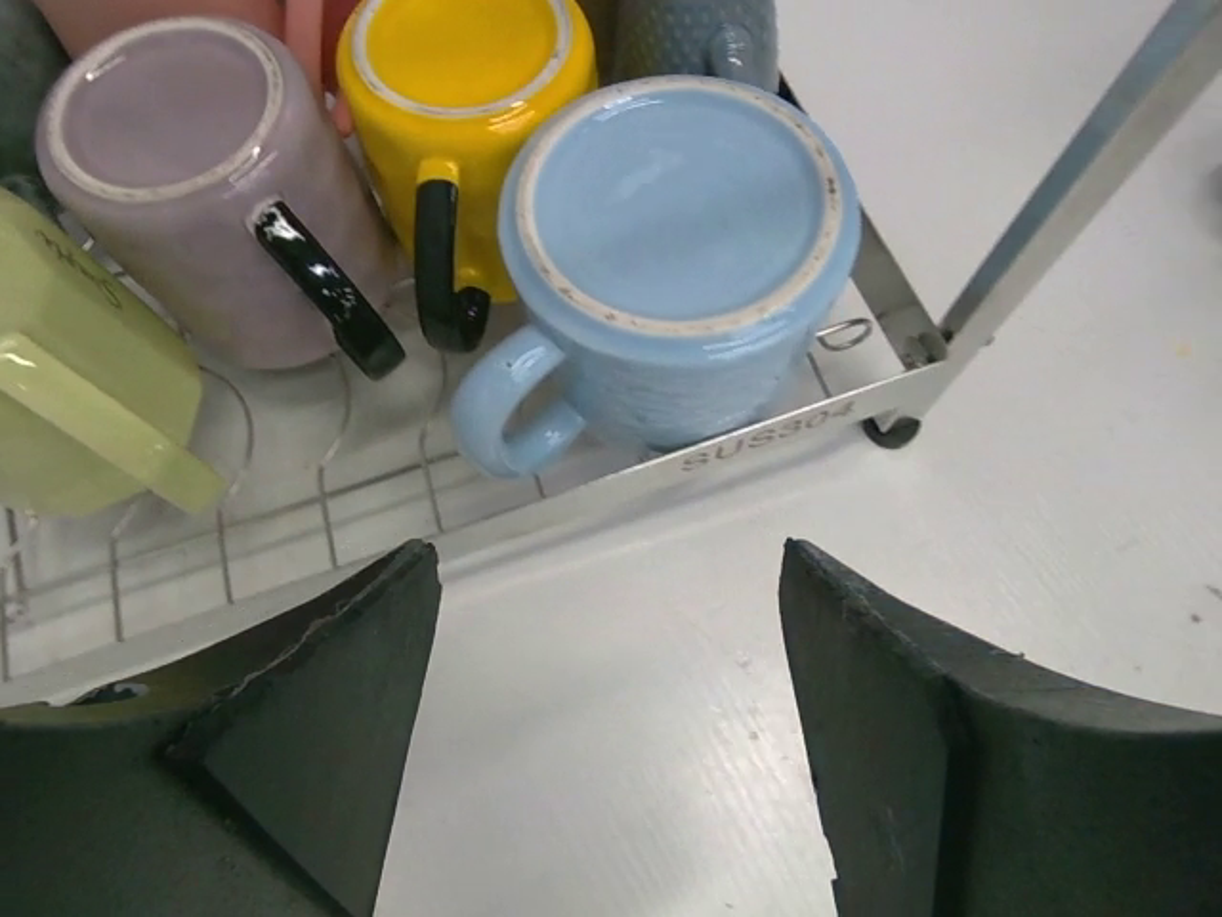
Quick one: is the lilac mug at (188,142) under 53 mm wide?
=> No.
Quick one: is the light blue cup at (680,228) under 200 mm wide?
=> Yes.
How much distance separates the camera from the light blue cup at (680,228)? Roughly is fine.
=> Approximately 21 cm.
